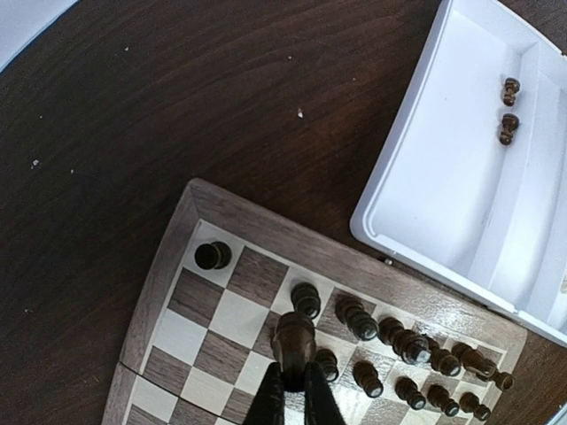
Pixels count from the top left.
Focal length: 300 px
How far from the camera would you say the spot at <478, 11> is? (Unit: cm) No need to be exact. Just the number.
Answer:
21
Check whether the distance from the camera to the spot at <440, 47> exceeds 11 centimeters. (yes/no)
Answer:
yes
What's the depth to the spot at <217, 152>? (Unit: cm) No need to be exact. Just the number.
Answer:
21
For this image, determine the depth of the spot at <454, 153>. (Unit: cm) No need to be exact. Just the number.
Answer:
21
Depth of the spot at <334, 243> from the viewer? (Unit: cm) No need to be exact. Just the number.
Answer:
18
Find the distance between the spot at <424, 217> and the camera. (Unit: cm) No need to be exact. Just the number.
Answer:
21
